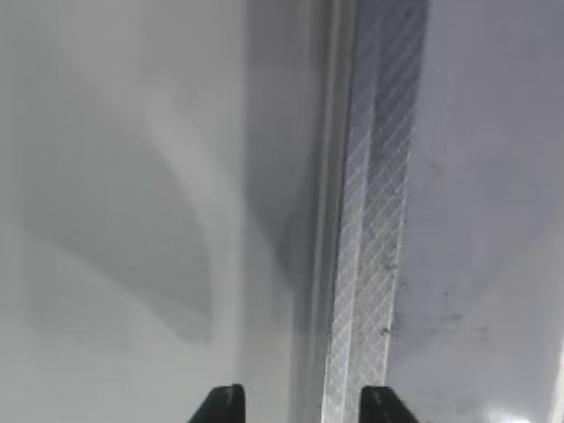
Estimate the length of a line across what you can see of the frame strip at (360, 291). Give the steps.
True size ≈ 1.3 cm
Opposite edges: (335, 289), (394, 294)
Apparent size = √((394 - 335)² + (294 - 289)²) = 59 px
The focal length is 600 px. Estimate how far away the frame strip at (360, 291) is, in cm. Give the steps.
Depth = focal length × true size / apparent size = 600 × 1.3 / 59 = 13.2 cm
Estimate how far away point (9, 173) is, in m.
0.111
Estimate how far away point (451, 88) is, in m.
0.122
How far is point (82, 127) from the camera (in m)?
0.112
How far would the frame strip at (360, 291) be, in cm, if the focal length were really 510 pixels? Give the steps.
Depth = focal length × true size / apparent size = 510 × 1.3 / 59 = 11.2 cm
